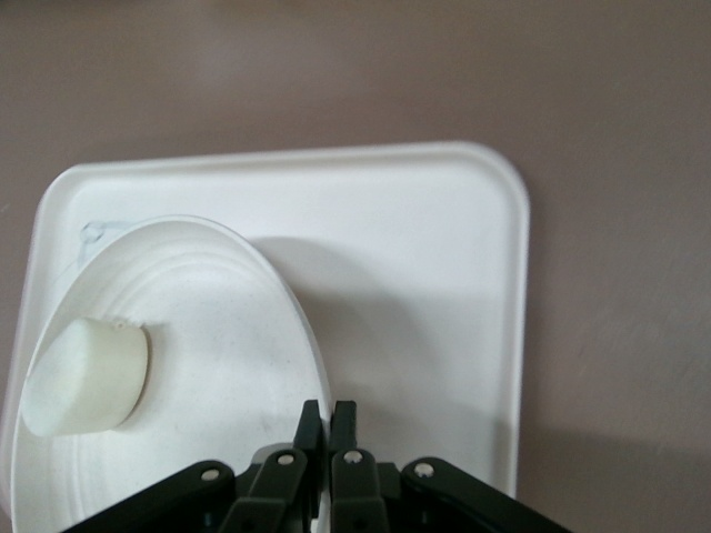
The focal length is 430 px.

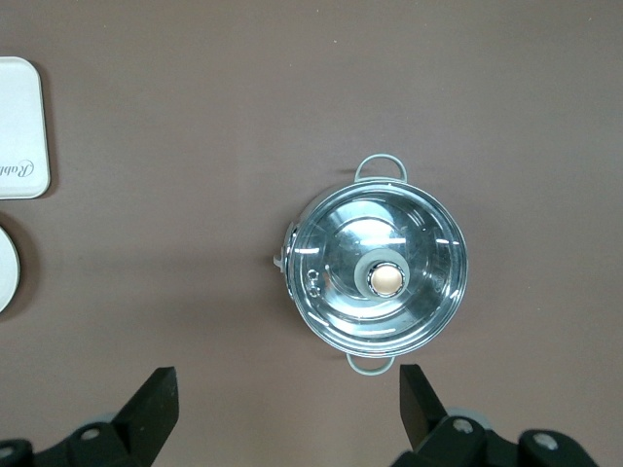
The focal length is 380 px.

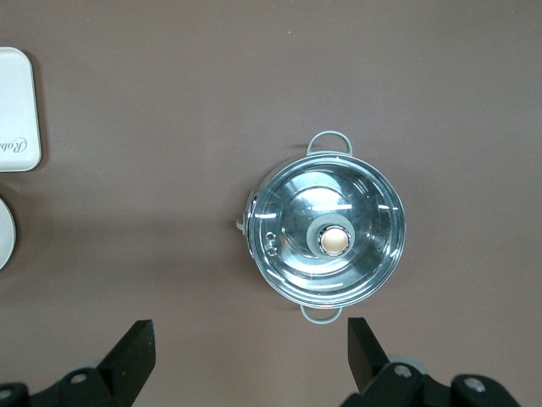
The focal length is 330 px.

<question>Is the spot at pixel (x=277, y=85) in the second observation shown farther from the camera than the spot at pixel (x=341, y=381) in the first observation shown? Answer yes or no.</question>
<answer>Yes</answer>
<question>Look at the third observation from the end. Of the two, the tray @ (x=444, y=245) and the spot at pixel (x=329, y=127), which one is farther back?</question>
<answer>The spot at pixel (x=329, y=127)</answer>
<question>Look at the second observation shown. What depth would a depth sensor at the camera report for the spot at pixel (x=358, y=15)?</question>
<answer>0.596 metres</answer>
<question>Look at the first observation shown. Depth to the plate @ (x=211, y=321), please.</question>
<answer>0.203 metres</answer>
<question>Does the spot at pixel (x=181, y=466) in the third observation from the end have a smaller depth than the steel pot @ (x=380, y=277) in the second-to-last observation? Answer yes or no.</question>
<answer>Yes</answer>
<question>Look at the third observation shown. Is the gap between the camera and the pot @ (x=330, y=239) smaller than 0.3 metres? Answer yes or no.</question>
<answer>No</answer>
